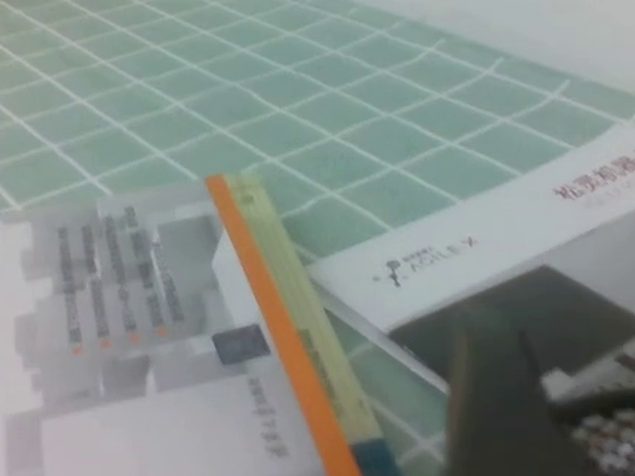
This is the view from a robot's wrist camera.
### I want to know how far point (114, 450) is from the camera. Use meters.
0.24 m

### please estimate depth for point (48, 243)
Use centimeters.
33 cm

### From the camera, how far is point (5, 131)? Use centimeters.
51 cm

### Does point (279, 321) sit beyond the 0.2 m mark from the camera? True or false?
True

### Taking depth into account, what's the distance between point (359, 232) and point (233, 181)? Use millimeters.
61 mm

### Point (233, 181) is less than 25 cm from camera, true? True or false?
False

